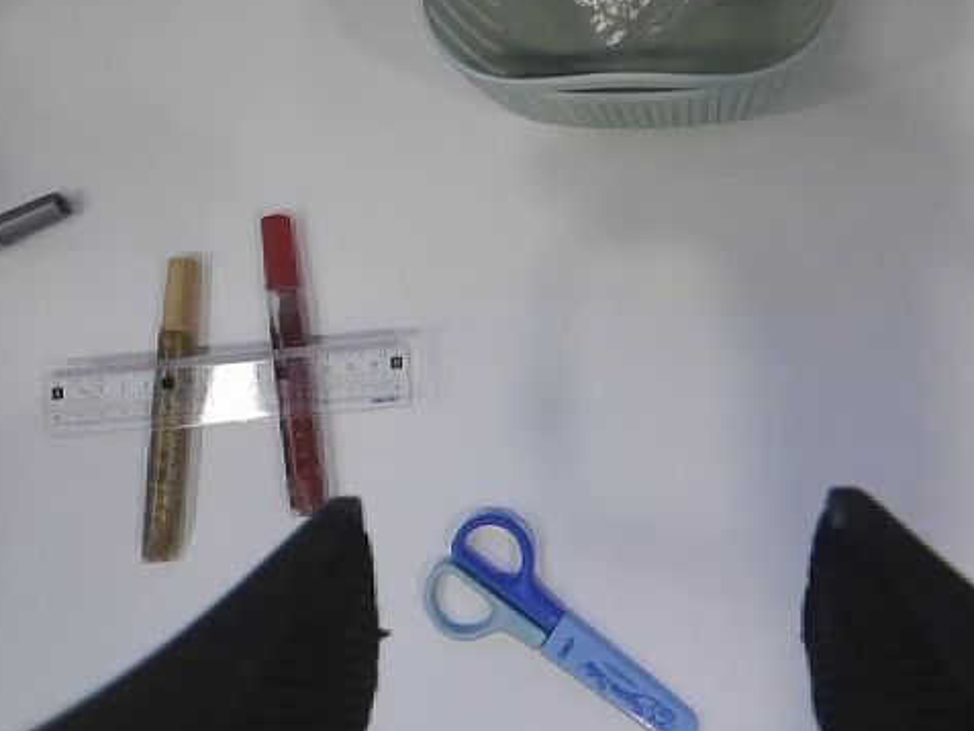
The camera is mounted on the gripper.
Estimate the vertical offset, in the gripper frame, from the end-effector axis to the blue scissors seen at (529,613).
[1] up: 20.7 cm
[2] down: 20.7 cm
2
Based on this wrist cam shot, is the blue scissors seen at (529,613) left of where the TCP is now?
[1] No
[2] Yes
2
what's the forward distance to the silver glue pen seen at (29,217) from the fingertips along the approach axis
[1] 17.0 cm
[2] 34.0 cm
2
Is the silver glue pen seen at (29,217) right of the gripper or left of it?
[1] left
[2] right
1
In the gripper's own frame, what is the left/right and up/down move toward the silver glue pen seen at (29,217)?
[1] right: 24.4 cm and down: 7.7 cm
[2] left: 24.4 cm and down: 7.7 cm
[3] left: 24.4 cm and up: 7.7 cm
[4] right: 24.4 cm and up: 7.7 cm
2
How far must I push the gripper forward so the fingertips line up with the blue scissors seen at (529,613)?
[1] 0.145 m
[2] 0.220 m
2
